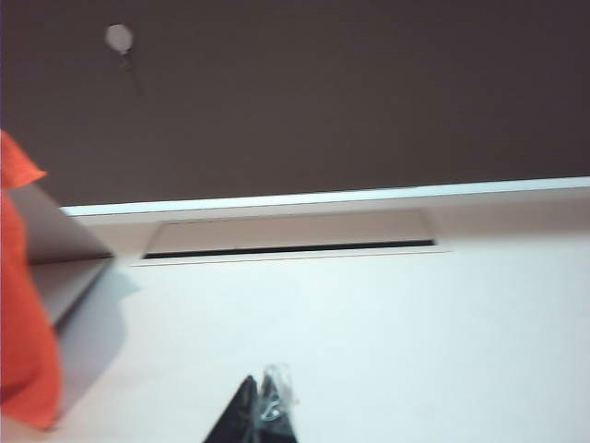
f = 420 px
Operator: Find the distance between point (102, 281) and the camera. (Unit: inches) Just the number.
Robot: 19.9
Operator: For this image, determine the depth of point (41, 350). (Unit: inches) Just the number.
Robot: 13.6
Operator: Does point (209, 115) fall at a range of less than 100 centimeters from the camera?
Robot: yep
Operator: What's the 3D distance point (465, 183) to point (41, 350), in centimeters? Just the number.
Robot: 55.8
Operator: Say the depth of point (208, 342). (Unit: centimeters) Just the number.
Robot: 40.1
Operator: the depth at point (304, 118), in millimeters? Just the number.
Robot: 575
